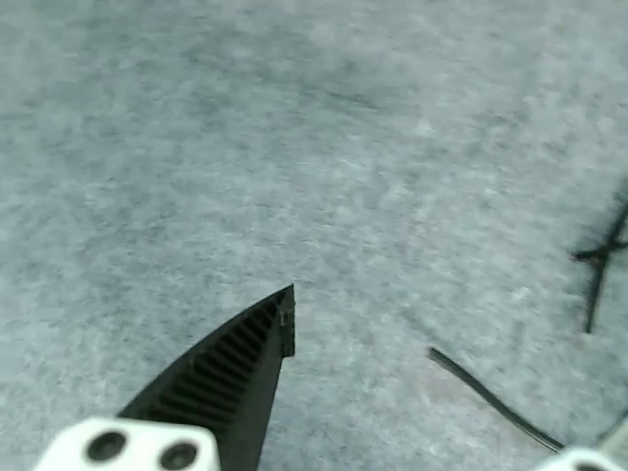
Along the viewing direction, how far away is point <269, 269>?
8.8 inches from the camera.

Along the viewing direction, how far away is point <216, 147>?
8.7 inches from the camera.

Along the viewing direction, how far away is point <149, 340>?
9.2 inches from the camera.

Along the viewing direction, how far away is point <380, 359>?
8.7 inches from the camera.

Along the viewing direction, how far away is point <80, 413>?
9.5 inches from the camera.

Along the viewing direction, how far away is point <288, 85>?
8.5 inches from the camera.

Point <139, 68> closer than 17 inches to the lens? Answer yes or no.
yes

